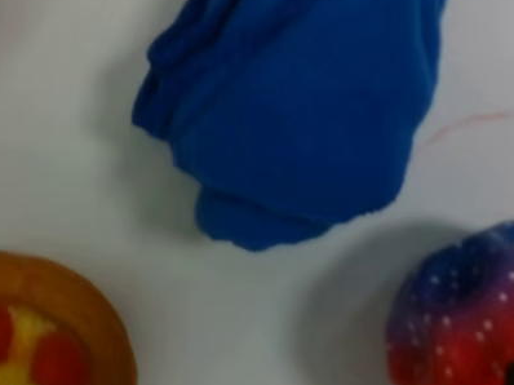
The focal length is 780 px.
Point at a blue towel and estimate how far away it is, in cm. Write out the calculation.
Pixel: (310, 85)
Edge pixels: (160, 35), (430, 101)
Apparent size = √((430 - 160)² + (101 - 35)²) = 278 px
Real size ≈ 7.0 cm
Distance = focal length · real size / apparent size = 780 · 7.0 / 278 = 19.6 cm
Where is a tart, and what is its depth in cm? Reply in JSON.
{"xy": [20, 366], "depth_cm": 23.6}
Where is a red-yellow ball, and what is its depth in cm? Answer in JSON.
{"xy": [484, 339], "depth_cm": 19.0}
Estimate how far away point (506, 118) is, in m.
0.236
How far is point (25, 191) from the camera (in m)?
0.259
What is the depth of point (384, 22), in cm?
18.5
